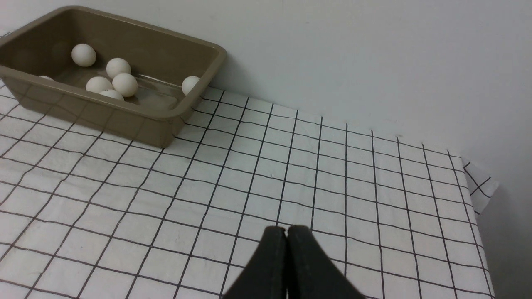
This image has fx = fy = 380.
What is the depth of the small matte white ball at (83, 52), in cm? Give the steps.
True span ≈ 3.9 cm
Opposite edges: (83, 44), (83, 66)
Apparent span = 66 - 44 = 22 px
Depth = focal length × true span / apparent span = 380 × 3.9 / 22 = 67.4 cm
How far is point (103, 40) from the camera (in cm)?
68.1
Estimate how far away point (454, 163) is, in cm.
67.5
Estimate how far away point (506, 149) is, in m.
0.673
